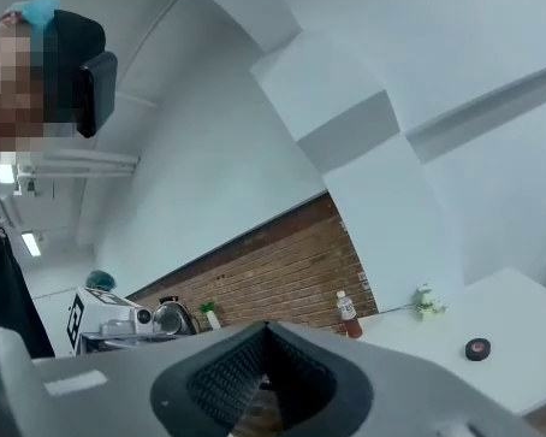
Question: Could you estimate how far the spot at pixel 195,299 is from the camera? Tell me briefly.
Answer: About 149.2 cm from the camera.

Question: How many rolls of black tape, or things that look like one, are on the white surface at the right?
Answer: One

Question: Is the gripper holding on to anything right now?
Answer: Nothing that can be seen

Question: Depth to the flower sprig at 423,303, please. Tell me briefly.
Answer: Roughly 49.7 cm.

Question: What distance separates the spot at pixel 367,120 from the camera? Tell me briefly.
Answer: About 54.5 cm from the camera.

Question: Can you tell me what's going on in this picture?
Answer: It's a tilted view of an indoor room with white walls and a strip of brick, where a dark gripper at the bottom faces white surfaces with a few small items and a person is partly visible at the upper left.

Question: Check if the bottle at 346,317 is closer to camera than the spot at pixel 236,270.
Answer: yes

